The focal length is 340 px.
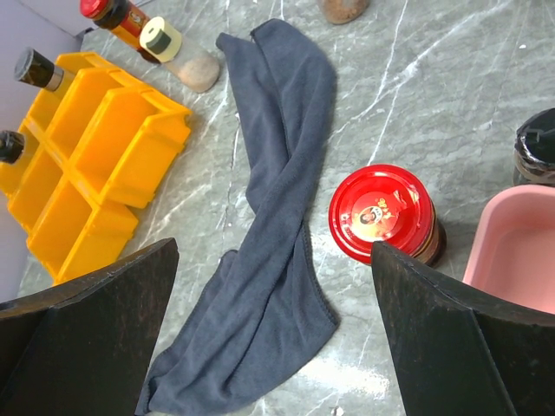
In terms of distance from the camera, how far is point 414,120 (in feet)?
1.173

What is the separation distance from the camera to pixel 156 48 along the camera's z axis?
448 millimetres

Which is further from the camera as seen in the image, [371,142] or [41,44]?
[41,44]

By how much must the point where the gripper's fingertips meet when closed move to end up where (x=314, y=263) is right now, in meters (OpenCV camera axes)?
(0.039, 0.044, 0.227)

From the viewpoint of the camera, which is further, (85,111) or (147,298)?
(85,111)

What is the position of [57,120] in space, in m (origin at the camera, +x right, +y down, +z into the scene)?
(-0.394, -0.149, 0.587)

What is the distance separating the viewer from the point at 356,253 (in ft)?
0.714

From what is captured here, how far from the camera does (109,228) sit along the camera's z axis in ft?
1.624

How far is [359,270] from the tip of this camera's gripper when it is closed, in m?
0.222

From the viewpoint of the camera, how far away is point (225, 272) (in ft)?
1.383

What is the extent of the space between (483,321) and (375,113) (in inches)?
13.71

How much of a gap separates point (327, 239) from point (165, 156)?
0.287 metres

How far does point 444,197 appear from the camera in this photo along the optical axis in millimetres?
326

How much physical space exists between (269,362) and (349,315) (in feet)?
0.339

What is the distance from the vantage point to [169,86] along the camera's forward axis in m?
0.581

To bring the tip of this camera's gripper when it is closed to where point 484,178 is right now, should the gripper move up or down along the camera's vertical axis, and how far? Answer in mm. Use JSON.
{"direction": "up", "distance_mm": 44}

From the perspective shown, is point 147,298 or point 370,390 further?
point 370,390

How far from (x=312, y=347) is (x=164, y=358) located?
210mm

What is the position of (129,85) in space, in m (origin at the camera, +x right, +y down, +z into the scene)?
(-0.255, -0.200, 0.559)

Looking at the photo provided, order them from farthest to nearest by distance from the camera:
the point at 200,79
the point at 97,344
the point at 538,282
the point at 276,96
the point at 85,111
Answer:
1. the point at 85,111
2. the point at 200,79
3. the point at 276,96
4. the point at 538,282
5. the point at 97,344

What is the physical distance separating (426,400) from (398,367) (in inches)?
0.91

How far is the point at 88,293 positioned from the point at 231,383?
344mm

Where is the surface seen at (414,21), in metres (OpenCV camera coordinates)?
(0.149, -0.211, 0.386)

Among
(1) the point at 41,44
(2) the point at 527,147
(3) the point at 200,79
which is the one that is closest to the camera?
(2) the point at 527,147

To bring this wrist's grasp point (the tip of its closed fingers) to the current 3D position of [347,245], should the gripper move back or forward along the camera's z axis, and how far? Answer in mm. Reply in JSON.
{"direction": "forward", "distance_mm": 73}

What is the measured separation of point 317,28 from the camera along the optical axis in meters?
0.451

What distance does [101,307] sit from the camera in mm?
91
